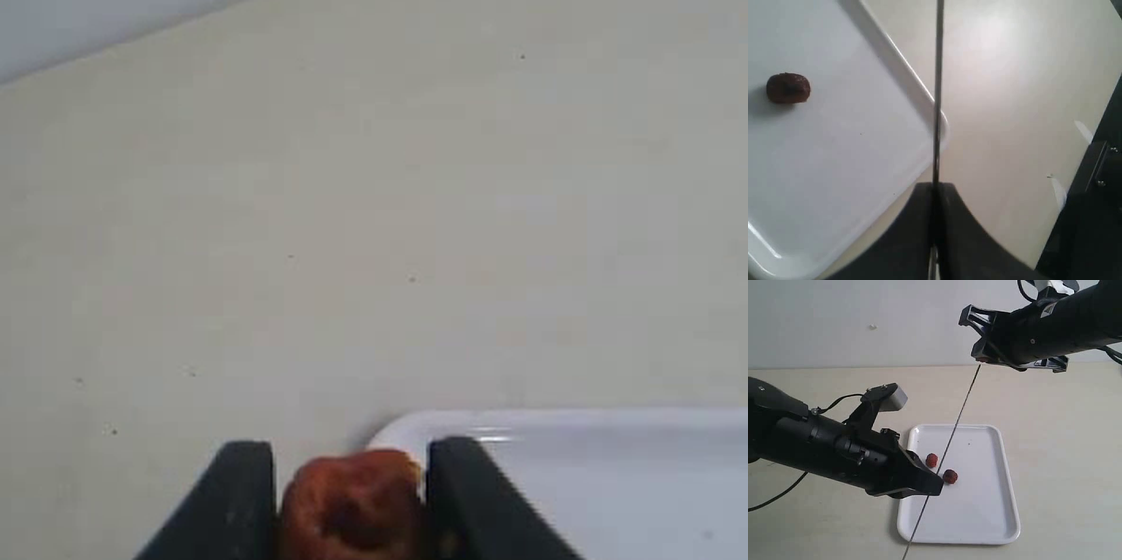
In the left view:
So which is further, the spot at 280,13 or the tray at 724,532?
the spot at 280,13
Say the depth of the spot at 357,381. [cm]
about 40.7cm
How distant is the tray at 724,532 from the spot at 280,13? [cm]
about 35.8cm
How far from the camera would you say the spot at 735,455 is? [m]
about 0.319m
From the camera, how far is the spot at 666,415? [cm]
about 32.9cm
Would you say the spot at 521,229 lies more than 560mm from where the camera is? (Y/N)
N
